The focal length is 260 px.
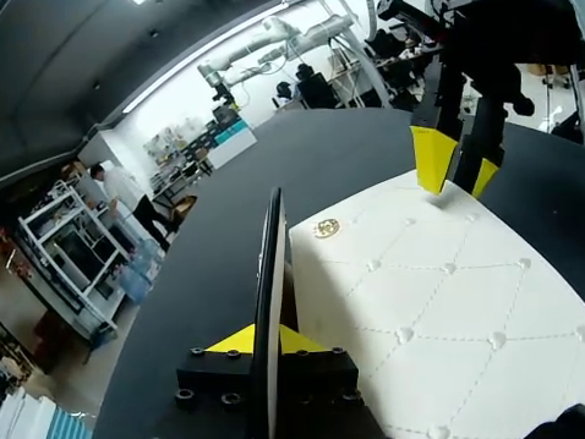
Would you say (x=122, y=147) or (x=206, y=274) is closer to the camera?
(x=206, y=274)

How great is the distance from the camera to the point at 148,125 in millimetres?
5165

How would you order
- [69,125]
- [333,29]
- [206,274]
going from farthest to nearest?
[69,125] > [333,29] > [206,274]

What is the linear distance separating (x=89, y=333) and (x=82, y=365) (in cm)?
52.5

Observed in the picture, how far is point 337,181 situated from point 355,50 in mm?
2029

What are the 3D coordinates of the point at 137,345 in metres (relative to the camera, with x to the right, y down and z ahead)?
(-0.239, 0.197, 0.317)

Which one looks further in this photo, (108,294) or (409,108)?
(108,294)

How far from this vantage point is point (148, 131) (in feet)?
17.091

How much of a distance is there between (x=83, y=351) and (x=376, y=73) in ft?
15.966

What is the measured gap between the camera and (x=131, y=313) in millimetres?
2693

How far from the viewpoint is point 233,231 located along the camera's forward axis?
48.1 cm

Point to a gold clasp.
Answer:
[326, 226]

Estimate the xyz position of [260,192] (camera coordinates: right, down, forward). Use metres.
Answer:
(-0.074, -0.062, 0.591)

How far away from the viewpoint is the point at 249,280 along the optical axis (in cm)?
31.1

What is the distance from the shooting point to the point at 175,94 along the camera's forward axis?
5040 mm

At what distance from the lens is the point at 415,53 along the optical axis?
1581mm

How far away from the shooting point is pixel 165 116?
5.180 m

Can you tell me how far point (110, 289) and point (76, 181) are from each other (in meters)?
2.124
